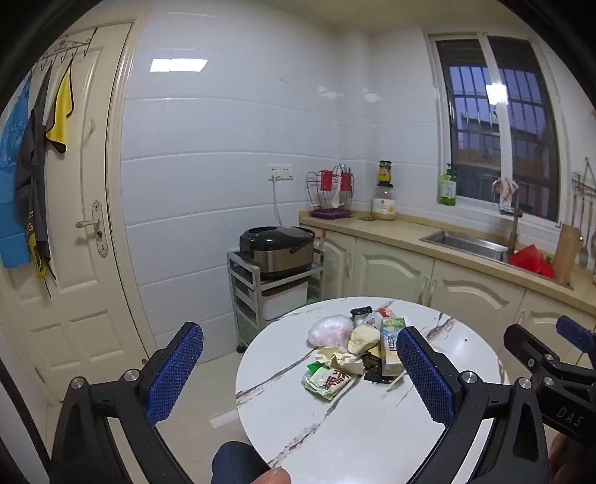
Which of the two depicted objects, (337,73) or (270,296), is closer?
(270,296)

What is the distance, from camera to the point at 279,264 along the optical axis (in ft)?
3.704

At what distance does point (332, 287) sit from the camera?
4.718 ft

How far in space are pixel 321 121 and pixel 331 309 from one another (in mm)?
1337

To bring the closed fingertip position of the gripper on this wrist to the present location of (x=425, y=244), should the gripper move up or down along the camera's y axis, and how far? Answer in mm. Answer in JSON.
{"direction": "up", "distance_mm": 115}

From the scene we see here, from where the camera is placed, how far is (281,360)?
0.473 metres

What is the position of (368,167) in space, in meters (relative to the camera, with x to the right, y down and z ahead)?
(0.474, -0.649, 1.494)

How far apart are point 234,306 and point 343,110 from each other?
157.2cm

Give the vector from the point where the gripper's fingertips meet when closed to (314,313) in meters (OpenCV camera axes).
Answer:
(0.041, 0.108, 0.521)

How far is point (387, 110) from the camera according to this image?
140.4 centimetres

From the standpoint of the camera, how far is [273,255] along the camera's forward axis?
110.5cm

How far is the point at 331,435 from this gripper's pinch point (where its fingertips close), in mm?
296

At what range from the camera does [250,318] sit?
1.251 meters

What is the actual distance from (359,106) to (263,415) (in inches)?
70.14

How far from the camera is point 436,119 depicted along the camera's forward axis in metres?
1.164

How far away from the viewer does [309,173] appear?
4.813ft

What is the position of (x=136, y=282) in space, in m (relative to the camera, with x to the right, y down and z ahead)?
(-0.814, 0.102, 0.982)

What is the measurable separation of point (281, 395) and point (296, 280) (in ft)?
2.951

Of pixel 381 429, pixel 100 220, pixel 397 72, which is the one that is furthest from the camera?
pixel 397 72

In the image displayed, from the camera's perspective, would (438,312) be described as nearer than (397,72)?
Yes

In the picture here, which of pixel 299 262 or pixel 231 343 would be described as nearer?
pixel 299 262

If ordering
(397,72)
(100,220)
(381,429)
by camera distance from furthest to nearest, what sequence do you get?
(397,72) > (100,220) > (381,429)

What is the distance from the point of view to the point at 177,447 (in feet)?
2.468

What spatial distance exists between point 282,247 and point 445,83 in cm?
160.4

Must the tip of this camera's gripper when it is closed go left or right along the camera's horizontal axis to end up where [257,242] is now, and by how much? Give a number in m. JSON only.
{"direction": "left", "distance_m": 0.193}

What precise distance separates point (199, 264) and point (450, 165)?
1646 millimetres

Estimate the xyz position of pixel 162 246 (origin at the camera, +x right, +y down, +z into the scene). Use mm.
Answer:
(-676, -77, 1030)
